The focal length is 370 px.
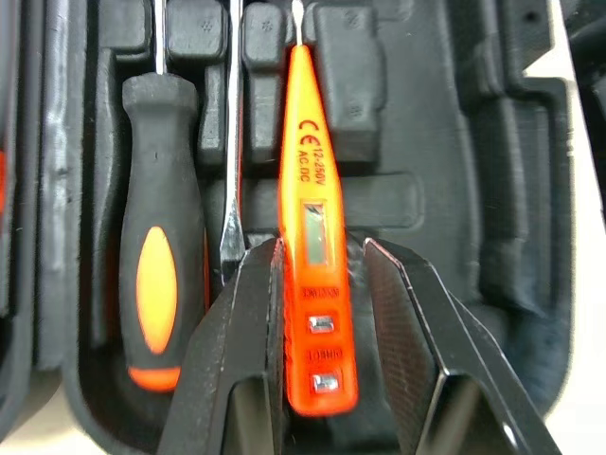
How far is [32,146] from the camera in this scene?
0.102 metres

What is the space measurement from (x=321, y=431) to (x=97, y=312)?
74 mm

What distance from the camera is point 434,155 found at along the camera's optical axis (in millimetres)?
136

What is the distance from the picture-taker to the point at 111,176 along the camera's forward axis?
0.106 metres

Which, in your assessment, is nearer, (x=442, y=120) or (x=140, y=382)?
(x=140, y=382)

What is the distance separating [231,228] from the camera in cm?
11.2

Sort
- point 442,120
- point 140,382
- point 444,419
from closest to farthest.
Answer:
1. point 444,419
2. point 140,382
3. point 442,120

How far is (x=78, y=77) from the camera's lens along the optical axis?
0.347ft

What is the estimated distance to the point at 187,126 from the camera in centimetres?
11.2

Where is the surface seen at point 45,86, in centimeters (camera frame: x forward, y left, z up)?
(10.6, 7.4, 4.0)

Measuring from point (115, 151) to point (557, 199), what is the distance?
136 mm

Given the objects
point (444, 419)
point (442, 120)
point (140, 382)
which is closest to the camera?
point (444, 419)

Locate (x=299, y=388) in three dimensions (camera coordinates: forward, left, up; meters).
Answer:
(0.098, 0.001, -0.043)

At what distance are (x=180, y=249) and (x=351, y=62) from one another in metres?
0.079

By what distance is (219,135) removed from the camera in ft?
0.374

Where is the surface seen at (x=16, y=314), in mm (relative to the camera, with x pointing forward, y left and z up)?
(98, 76, -23)

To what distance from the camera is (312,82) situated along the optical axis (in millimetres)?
117

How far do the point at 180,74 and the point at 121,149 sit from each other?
1.22 inches

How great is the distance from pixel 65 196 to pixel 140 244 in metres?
0.025

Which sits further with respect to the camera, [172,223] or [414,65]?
[414,65]

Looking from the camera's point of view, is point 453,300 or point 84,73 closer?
point 453,300

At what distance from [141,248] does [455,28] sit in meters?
0.134

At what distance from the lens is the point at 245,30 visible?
0.389 feet
